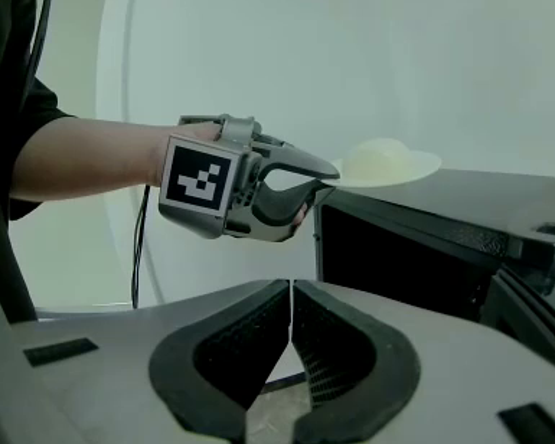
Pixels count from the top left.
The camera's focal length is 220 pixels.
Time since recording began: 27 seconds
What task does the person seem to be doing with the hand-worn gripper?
Handling a pale, hat-shaped object
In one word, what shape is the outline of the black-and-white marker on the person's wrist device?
Square
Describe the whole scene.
A person's arm reaches in from the left, wearing a grey gripper device that holds or touches a pale, hat-shaped object near the top of a dark, open-looking box. Another gripper with dark jaws is at the bottom of the view. The background is a plain, pale wall or panel.
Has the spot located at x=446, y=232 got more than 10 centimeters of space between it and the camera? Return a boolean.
true
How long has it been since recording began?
27 seconds
